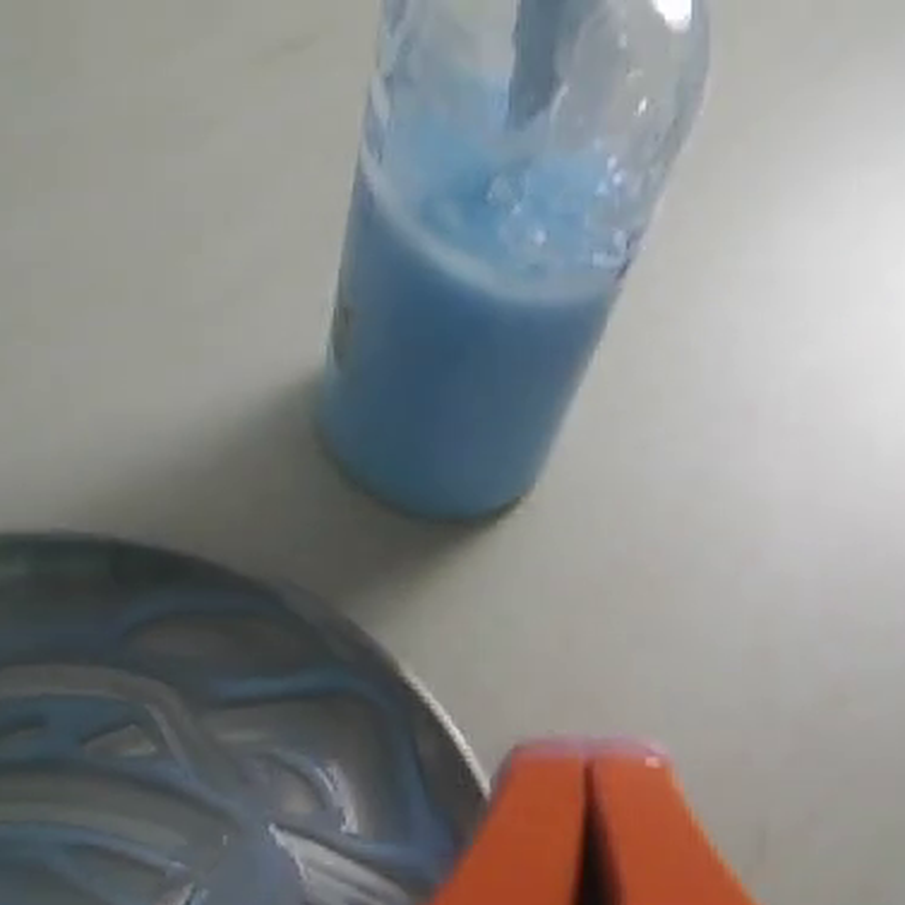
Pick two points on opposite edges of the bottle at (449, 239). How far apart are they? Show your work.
True span ≈ 8.1 cm
Endpoints: (345, 223), (628, 268)
Apparent span = √((628 - 345)² + (268 - 223)²) = 287 px
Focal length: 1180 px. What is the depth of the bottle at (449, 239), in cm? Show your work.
Depth = focal length · true span / apparent span = 1180 · 8.1 / 287 = 33.3 cm
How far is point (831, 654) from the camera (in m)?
0.437
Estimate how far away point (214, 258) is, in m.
0.459
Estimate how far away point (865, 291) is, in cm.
55.4
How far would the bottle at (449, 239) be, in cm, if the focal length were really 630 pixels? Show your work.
Depth = focal length · true span / apparent span = 630 · 8.1 / 287 = 17.8 cm
